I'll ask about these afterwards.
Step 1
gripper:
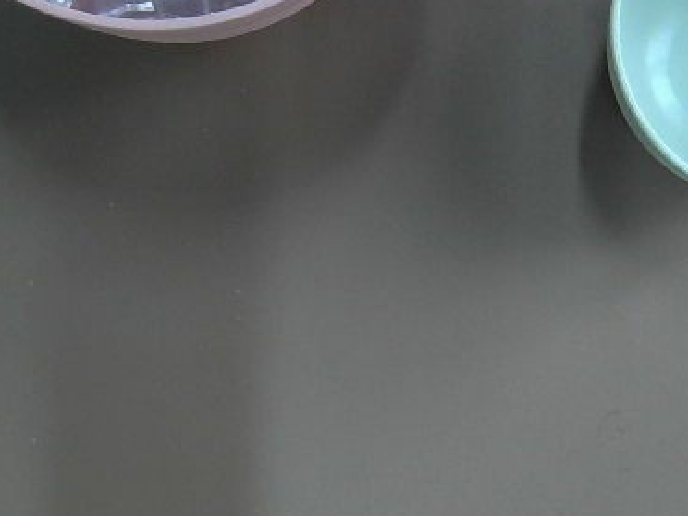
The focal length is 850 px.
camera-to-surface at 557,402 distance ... 14.8 inches
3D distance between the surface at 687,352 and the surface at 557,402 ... 2.5 inches
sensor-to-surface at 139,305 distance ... 15.0 inches
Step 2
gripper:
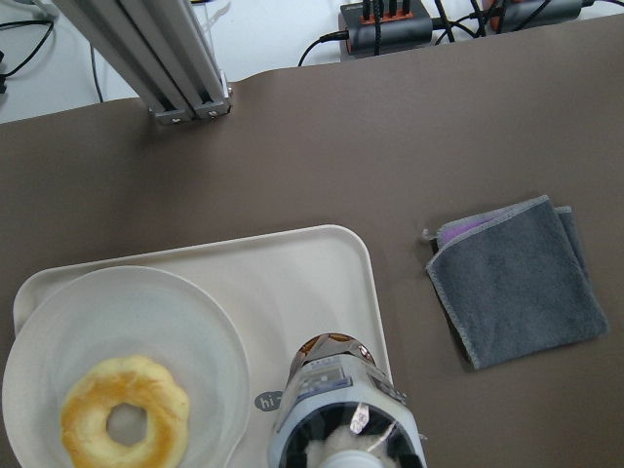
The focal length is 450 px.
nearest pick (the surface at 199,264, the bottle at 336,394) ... The bottle at 336,394
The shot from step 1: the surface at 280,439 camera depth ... 14.8 inches
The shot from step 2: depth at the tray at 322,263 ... 15.8 inches
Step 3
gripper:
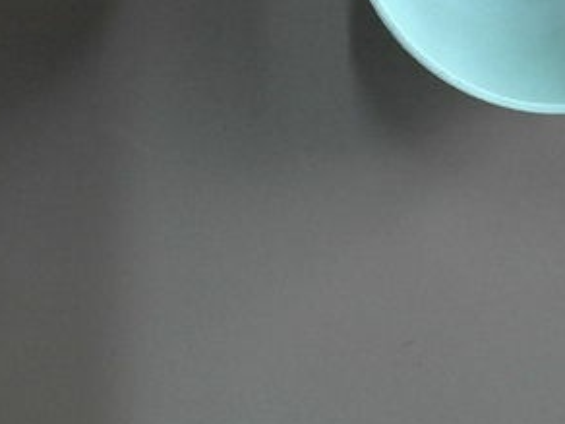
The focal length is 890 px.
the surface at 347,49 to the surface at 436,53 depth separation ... 1.9 inches
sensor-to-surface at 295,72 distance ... 13.1 inches
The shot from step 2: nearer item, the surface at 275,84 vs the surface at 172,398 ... The surface at 172,398
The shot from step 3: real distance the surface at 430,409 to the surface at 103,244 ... 5.5 inches
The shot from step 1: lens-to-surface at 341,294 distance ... 14.9 inches
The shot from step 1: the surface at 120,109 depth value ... 15.2 inches
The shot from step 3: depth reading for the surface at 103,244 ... 13.4 inches
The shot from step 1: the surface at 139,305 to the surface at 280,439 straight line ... 3.4 inches
